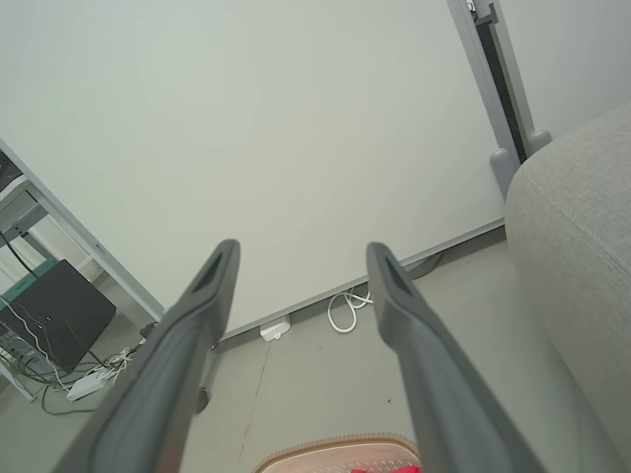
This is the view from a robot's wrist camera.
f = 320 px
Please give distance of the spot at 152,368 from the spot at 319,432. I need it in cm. 70.3
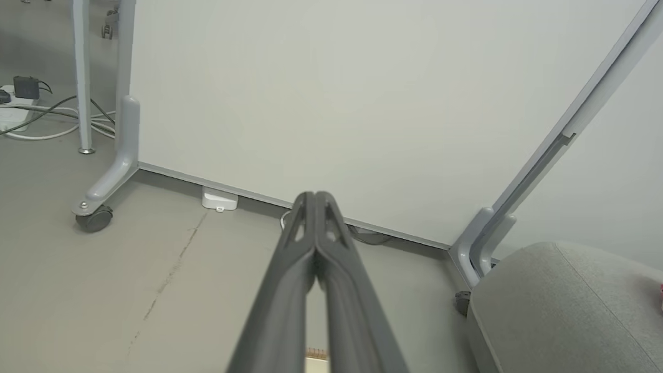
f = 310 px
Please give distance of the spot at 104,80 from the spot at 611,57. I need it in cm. 174.4
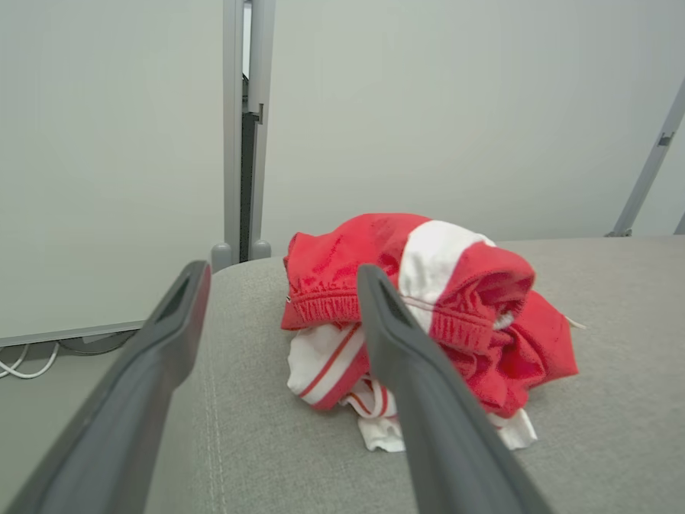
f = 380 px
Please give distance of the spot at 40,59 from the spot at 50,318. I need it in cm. 45.3
